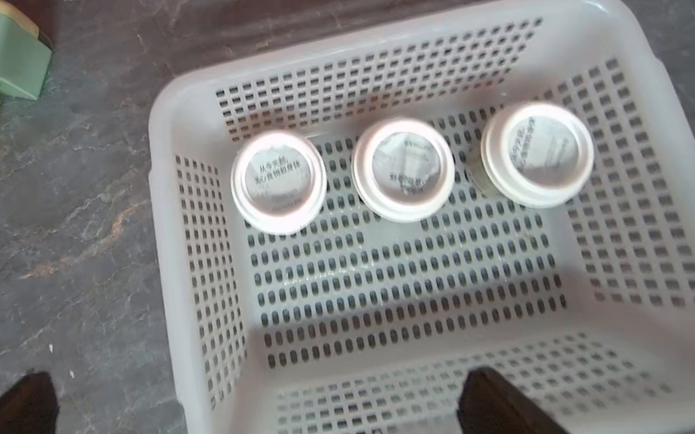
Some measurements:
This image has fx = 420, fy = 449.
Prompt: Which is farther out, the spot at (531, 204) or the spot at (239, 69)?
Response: the spot at (531, 204)

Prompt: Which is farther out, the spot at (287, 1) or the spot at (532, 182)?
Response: the spot at (287, 1)

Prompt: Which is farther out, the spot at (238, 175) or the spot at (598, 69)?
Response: the spot at (598, 69)

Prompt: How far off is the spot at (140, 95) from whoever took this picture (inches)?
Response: about 14.7 inches

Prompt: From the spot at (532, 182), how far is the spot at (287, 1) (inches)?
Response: about 10.4 inches

